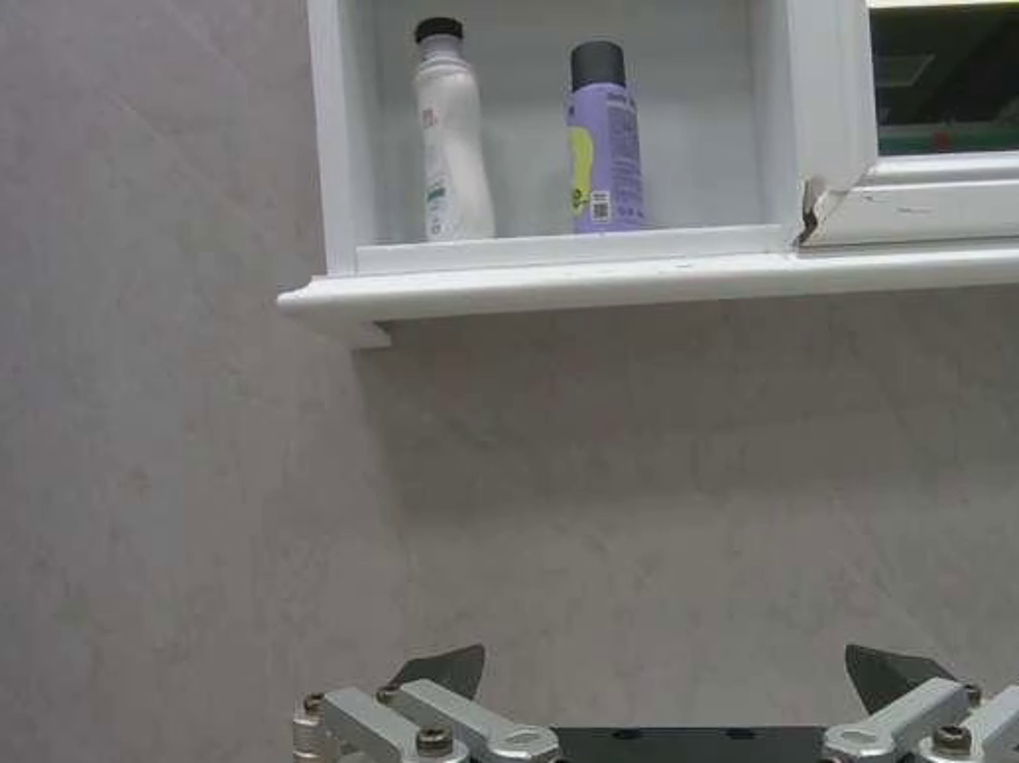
Query: Does the purple shampoo near (602, 138) measure less than 0.031 meters from side to side? (yes/no)
Result: no
Query: Determine the length of the purple shampoo near (602, 138). Roughly is fine. Tell me briefly.
Result: Probably 0.12 meters.
Query: From this vantage point, how far off is the purple shampoo near (602, 138)? Roughly is fine. Tell me briefly.
Result: 0.47 meters or so.
Query: I need the actual distance from the purple shampoo near (602, 138) to the facial cleanser near (449, 130), not the on-screen one. Roughly is fine. Tell me briefly.
Result: 0.10 meters
Query: From the camera, how far is the facial cleanser near (449, 130)? Roughly is fine. Tell me briefly.
Result: Roughly 0.48 meters.
